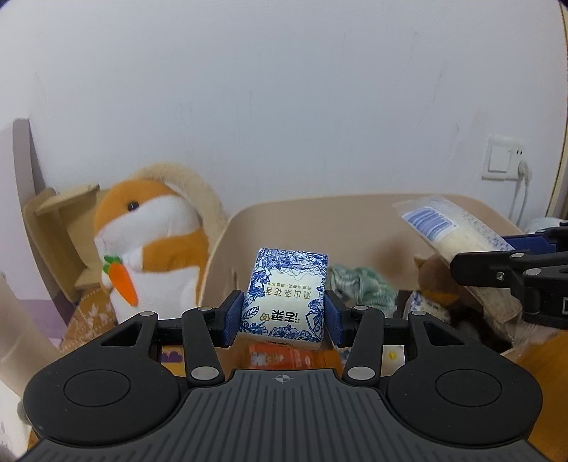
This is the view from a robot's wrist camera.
> Is the brown plush toy @ (433,277) or is the beige container @ (319,213) the farther one from the camera?
(A) the beige container
(B) the brown plush toy
A
> Between the blue-and-white floral tissue pack @ (285,301) and the surface at (419,61), what's the distance?
(A) 12 centimeters
(B) 22 centimeters
(C) 38 centimeters
(D) 67 centimeters
C
> the blue-and-white floral tissue pack @ (285,301) or the wall switch @ (502,161) nearer to camera
(A) the wall switch
(B) the blue-and-white floral tissue pack
B
